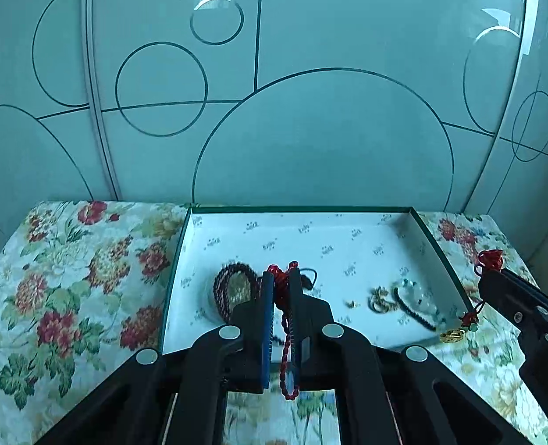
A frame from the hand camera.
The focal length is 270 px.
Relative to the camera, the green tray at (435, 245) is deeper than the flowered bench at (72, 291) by 6 cm.
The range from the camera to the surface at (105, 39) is 27 cm.
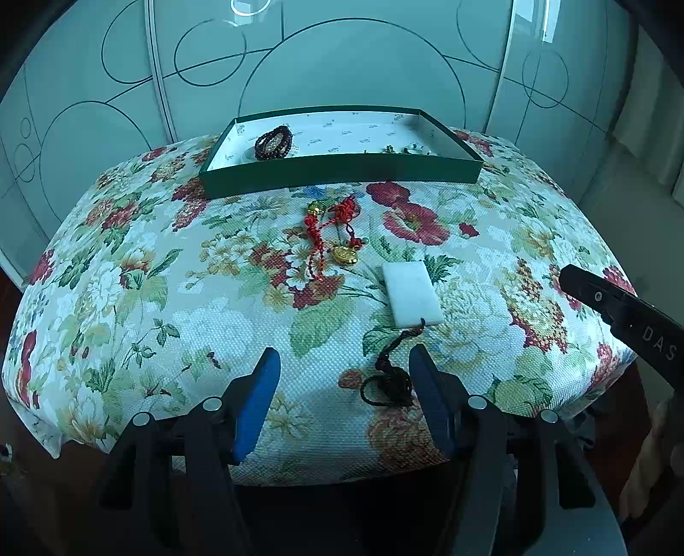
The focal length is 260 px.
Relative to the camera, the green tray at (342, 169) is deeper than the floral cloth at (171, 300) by 8 cm.
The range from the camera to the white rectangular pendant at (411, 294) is 18 cm.
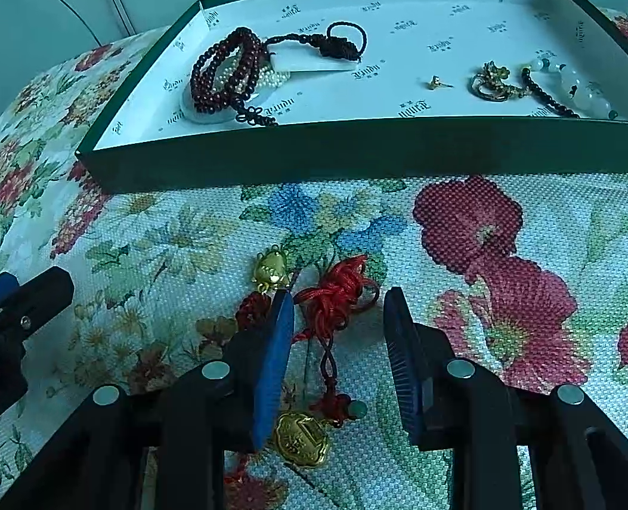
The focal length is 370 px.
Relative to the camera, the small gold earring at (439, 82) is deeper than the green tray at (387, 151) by 4 cm.
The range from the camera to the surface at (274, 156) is 16 cm.
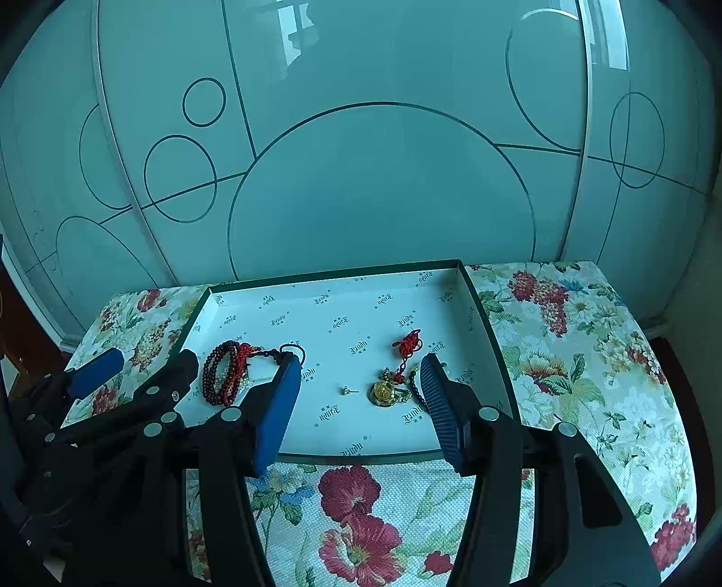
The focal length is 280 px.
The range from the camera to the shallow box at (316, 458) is 17 cm.
